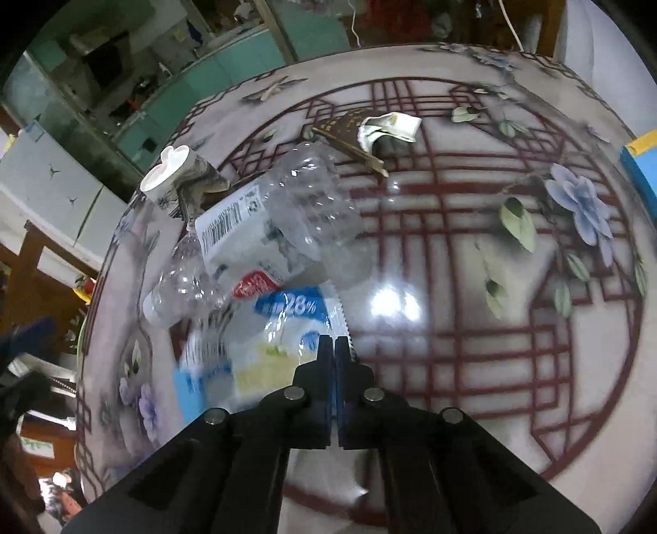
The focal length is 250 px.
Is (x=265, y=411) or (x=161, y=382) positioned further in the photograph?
(x=161, y=382)

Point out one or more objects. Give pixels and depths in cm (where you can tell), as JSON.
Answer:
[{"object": "white scrap", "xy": [390, 125], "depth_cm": 15.9}, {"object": "crushed paper cup", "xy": [181, 173], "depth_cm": 14.4}, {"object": "wrapper", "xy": [263, 353]}, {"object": "bottle", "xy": [279, 230], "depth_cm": 11.8}, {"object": "worktop", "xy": [513, 288], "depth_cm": 11.8}]

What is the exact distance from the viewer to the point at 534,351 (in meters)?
0.100

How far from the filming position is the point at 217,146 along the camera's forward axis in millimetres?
288

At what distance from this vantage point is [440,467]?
4.6 centimetres

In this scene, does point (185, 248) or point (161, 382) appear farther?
point (161, 382)

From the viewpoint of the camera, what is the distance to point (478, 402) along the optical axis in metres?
0.102

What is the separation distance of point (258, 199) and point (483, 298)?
0.425ft

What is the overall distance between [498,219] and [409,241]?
0.213ft

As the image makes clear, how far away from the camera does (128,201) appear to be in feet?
4.631

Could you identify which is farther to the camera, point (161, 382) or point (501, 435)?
point (161, 382)

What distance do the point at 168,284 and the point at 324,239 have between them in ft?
0.363

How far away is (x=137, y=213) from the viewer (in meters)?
0.299

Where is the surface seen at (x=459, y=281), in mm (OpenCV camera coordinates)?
(74, 2, 130)

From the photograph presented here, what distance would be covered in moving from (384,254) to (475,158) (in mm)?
115

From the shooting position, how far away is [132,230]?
11.11 inches

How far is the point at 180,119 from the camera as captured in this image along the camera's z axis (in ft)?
5.579

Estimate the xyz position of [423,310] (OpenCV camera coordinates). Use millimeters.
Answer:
(52, 18, 131)
